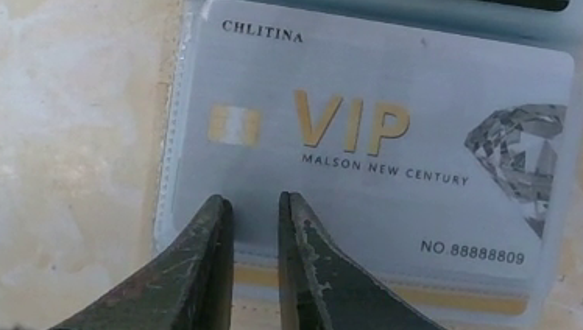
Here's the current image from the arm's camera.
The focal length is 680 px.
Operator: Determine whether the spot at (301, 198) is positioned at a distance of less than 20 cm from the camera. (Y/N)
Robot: Y
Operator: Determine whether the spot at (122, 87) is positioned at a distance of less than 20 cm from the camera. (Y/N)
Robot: Y
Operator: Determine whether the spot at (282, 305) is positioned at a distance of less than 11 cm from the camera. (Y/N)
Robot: N
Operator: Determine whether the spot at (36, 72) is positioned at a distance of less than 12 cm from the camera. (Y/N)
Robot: N
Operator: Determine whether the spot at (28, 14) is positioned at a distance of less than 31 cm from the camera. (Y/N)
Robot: Y
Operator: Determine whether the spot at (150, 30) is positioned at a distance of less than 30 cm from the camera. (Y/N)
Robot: Y
